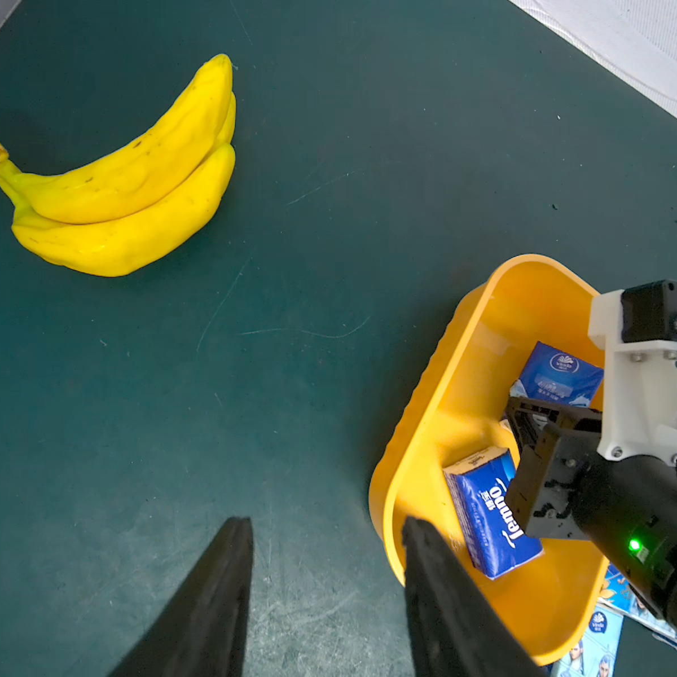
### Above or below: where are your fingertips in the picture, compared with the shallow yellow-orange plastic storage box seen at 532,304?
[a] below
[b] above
a

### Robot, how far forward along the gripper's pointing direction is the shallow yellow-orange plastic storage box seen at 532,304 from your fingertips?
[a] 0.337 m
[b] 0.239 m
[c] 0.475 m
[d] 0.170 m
b

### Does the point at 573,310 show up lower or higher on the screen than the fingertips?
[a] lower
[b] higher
b

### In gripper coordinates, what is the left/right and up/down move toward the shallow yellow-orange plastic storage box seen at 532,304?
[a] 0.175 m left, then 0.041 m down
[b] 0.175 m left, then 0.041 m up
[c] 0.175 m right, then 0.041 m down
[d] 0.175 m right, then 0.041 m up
c

